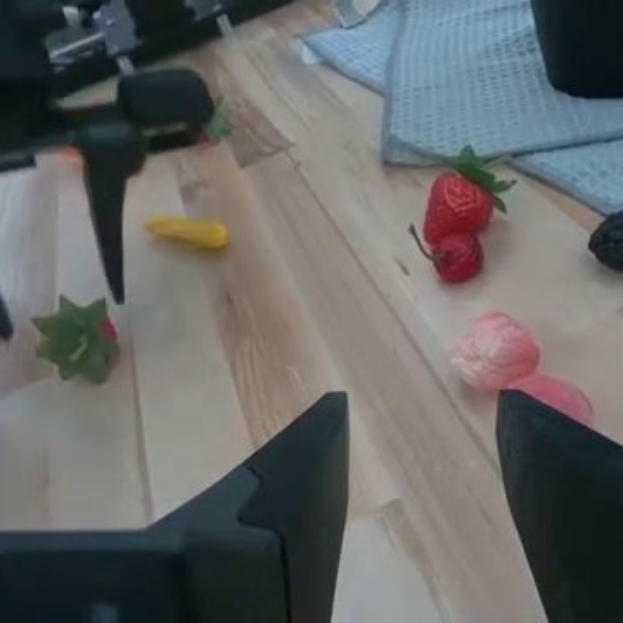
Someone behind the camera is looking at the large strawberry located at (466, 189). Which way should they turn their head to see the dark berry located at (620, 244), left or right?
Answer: right
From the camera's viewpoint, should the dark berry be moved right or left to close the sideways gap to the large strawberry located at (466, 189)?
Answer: left
